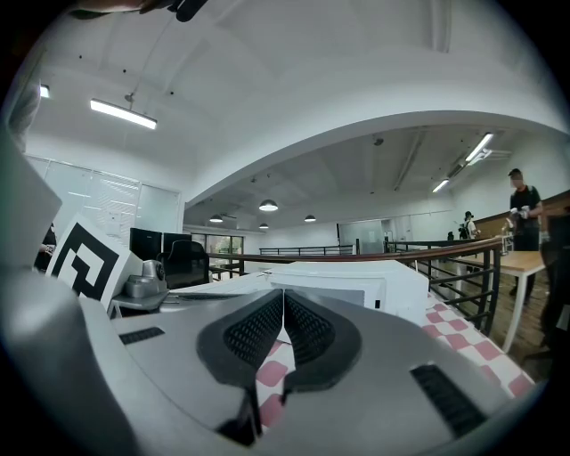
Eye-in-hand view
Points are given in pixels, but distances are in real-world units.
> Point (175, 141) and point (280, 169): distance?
~2.95 m
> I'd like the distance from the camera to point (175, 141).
Roughly 2.43 m from the viewpoint.
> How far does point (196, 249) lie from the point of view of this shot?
The camera is 1.13 m from point (196, 249).
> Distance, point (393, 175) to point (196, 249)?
They're about 5.35 m apart.
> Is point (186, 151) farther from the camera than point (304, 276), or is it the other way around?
The more distant is point (186, 151).
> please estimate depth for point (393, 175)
Depth: 3.56 m.
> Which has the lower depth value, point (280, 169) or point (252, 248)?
Point (280, 169) is in front.
